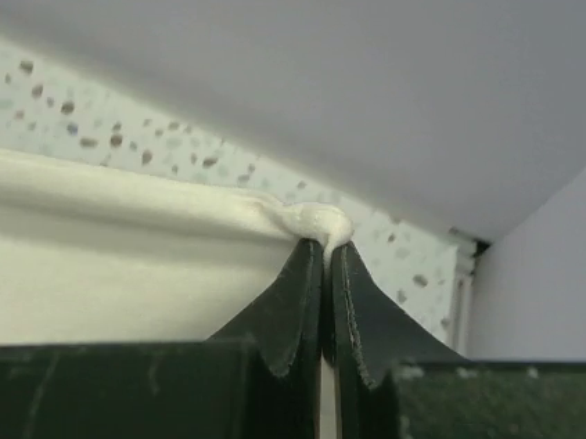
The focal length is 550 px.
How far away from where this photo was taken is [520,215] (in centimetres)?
68.9

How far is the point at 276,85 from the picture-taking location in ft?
2.120

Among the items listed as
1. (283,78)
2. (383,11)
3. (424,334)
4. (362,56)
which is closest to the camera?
(424,334)

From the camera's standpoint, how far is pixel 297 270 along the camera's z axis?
0.119m

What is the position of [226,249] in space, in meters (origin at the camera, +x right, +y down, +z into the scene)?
(-0.021, 0.010, 0.180)

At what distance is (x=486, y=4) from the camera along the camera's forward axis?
496 mm

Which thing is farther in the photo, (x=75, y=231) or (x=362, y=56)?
(x=362, y=56)

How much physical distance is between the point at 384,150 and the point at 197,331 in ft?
1.698

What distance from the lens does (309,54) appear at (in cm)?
59.9

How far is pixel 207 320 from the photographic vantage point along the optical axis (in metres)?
0.190

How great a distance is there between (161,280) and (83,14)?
567 millimetres

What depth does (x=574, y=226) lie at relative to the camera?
57.9 centimetres

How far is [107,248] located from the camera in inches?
7.59

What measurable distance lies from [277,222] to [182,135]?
1.800 ft

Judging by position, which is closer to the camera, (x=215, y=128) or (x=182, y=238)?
(x=182, y=238)

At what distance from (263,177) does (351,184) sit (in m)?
0.118

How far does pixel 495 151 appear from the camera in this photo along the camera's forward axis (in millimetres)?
624

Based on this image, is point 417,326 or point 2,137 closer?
point 417,326

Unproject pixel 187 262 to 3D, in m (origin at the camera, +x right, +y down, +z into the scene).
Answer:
(-0.035, 0.014, 0.186)

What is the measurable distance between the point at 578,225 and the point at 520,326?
130mm

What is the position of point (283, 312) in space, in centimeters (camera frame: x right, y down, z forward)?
(-0.2, 1.6, 9.5)

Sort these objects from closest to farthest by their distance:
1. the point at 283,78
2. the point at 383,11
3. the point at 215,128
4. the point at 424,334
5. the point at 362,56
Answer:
the point at 424,334 < the point at 383,11 < the point at 362,56 < the point at 283,78 < the point at 215,128

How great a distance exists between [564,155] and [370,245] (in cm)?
25.2
